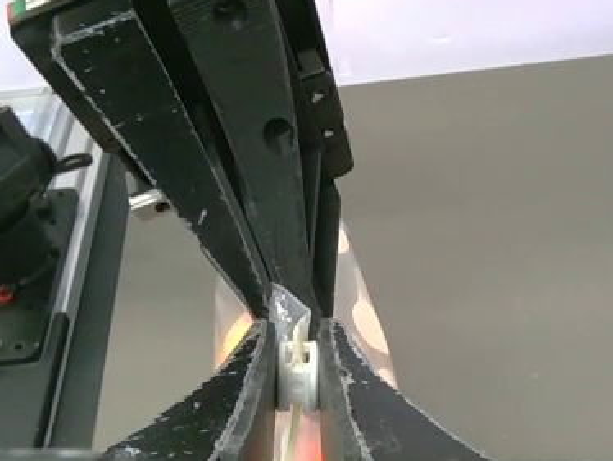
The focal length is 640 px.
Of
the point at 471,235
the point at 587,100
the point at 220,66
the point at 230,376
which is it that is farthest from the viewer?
the point at 587,100

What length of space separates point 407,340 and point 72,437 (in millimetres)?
246

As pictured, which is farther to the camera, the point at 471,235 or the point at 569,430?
the point at 471,235

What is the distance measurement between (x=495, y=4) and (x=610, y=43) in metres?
0.165

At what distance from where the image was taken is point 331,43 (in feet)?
2.536

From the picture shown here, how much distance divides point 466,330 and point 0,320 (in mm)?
358

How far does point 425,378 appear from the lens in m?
0.445

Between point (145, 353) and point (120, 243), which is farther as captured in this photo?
point (120, 243)

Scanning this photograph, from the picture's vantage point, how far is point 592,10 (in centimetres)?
76.3

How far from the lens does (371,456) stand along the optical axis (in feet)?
0.240

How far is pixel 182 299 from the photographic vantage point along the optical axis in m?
0.518

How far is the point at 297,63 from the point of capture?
0.643 ft

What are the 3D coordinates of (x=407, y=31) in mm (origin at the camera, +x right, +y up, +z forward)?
(120, 235, 767)

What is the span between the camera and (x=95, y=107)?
0.156 metres

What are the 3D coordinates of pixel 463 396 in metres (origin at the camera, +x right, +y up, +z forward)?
(0.106, -0.113, 0.431)

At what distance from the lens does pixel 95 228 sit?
60.1cm

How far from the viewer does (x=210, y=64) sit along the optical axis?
0.505 ft

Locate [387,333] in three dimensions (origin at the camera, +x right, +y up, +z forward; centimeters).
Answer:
(6.0, -7.7, 47.5)

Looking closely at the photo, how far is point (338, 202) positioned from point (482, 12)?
2.031 ft

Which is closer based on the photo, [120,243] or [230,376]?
[230,376]

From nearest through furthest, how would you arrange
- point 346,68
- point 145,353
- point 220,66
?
point 220,66 → point 145,353 → point 346,68

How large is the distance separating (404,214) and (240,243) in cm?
40.7

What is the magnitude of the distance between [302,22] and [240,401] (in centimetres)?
12.8
